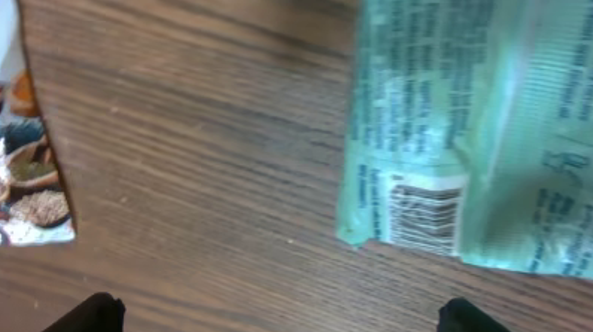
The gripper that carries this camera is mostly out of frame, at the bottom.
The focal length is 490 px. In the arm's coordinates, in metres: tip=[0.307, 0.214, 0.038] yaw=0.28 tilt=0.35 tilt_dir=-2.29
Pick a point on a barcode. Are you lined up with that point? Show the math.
Barcode: at (423, 207)
Going straight down, the gripper lands at: (342, 181)
Offset right in the picture ≈ 0.020 m
Offset up in the picture ≈ 0.017 m (measured parallel to the ground, though from here the point appears below the landing spot)
Picture right, in the arm's axes = (cos(yaw), sin(yaw)) = (cos(0.28), sin(0.28)) = (0.961, 0.276)
Picture up, in the arm's axes = (-sin(yaw), cos(yaw)) = (-0.276, 0.961)
Move = offset right × picture right + offset up × picture up = 0.020 × (0.961, 0.276) + 0.017 × (-0.276, 0.961) = (0.015, 0.022) m
New position = tip + move = (0.307, 0.214) + (0.015, 0.022) = (0.322, 0.236) m
Length of the move = √(0.015² + 0.022²) = 0.027 m
Lined up (within 0.02 m)? 0.027 ≥ 0.02, so no
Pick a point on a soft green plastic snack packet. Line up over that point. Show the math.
Soft green plastic snack packet: at (559, 154)
Going straight down, the gripper lands at: (342, 181)
Offset right in the picture ≈ 0.041 m
Offset up in the picture ≈ 0.035 m
Picture right, in the arm's axes = (cos(yaw), sin(yaw)) = (cos(0.28), sin(0.28)) = (0.961, 0.276)
Picture up, in the arm's axes = (-sin(yaw), cos(yaw)) = (-0.276, 0.961)
Move = offset right × picture right + offset up × picture up = 0.041 × (0.961, 0.276) + 0.035 × (-0.276, 0.961) = (0.030, 0.045) m
New position = tip + move = (0.307, 0.214) + (0.030, 0.045) = (0.337, 0.259) m
Length of the move = √(0.030² + 0.045²) = 0.054 m
Lined up before moving (within 0.02 m)? 0.054 ≥ 0.02, so no
